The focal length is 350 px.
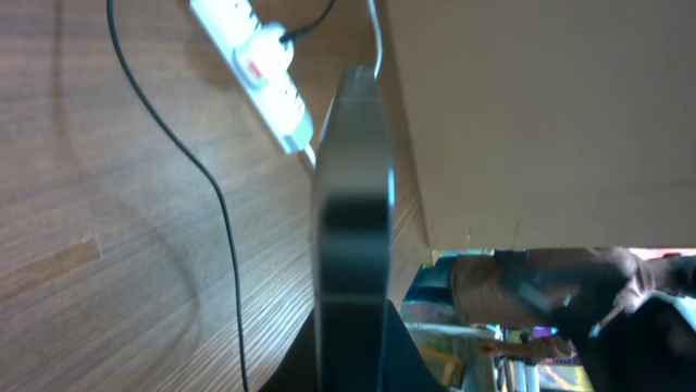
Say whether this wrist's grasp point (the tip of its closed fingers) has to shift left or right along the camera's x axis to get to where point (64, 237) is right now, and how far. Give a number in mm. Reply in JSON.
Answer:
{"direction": "left", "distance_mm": 201}

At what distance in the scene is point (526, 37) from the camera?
2.442ft

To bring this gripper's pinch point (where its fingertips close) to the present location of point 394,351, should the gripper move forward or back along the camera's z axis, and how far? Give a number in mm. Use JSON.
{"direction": "back", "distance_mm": 30}

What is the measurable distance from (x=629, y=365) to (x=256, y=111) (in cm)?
41.0

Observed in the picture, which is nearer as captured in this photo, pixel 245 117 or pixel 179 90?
pixel 179 90

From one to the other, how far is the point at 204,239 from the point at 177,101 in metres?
0.135

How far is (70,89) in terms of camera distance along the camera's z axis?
0.258 meters

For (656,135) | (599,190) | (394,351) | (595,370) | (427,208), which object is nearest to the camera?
(394,351)

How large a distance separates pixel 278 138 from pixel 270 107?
4.6cm

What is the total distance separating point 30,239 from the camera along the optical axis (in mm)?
232

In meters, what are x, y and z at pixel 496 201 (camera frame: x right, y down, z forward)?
(0.374, 0.012, 0.890)

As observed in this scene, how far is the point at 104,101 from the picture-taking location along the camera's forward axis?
0.913 ft

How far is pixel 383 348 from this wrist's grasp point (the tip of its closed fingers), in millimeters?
38

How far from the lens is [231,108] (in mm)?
393

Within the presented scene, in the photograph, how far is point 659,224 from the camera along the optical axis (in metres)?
0.762

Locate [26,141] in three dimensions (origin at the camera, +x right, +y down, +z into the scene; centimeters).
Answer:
(-21.6, -3.8, 23.4)

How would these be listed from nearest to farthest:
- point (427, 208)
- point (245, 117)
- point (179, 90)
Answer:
point (179, 90) < point (245, 117) < point (427, 208)

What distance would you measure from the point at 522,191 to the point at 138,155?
0.820 meters

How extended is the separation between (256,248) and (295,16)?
341mm

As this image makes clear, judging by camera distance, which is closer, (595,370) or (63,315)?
(595,370)

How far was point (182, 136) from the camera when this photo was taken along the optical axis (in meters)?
0.337

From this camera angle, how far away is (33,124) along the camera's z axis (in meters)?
0.238

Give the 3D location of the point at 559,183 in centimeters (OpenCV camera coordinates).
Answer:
(49.1, -3.2, 81.5)

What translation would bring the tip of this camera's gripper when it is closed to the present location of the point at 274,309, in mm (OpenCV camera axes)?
(-90, 105, 339)

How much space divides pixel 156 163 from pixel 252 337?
216mm

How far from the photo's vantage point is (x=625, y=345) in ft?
0.709

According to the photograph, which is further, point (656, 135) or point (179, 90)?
point (656, 135)
